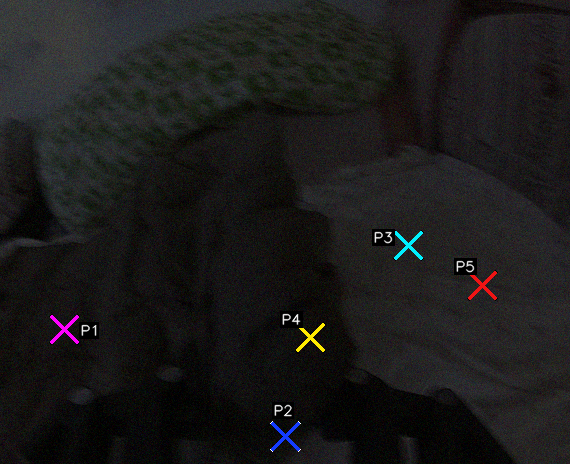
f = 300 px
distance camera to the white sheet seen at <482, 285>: 0.286 m.
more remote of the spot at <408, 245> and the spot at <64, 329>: The spot at <408, 245>.
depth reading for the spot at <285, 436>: 0.068 m.
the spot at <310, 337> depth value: 0.070 m.
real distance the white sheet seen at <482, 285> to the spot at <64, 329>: 0.414 m.
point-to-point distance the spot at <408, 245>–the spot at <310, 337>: 0.330 m.
